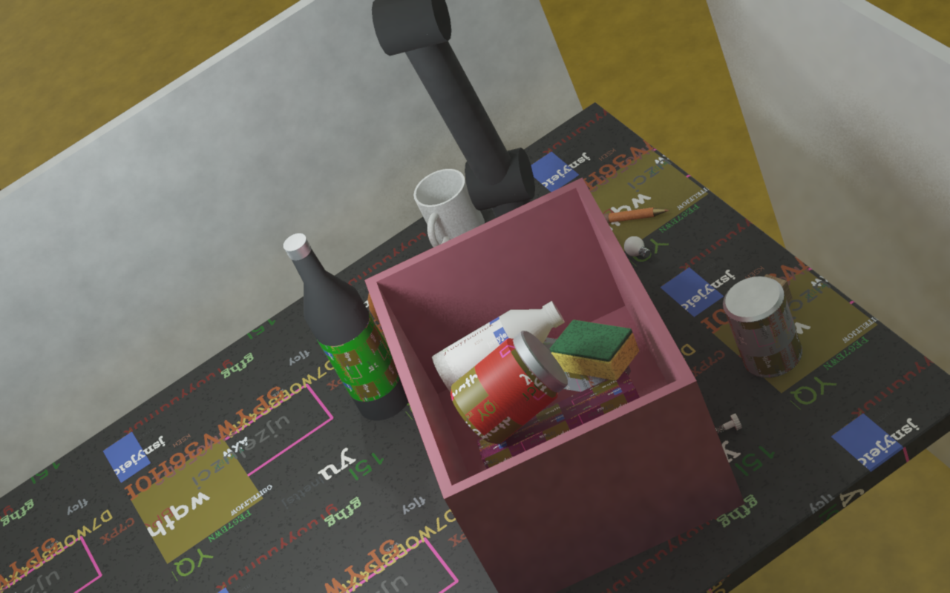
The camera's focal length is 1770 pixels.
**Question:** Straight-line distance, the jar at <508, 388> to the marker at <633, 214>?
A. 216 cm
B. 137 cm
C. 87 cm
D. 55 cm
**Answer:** D

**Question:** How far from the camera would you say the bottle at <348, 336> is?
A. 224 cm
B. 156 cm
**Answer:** A

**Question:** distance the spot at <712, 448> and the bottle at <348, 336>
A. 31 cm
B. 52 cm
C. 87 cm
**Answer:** B

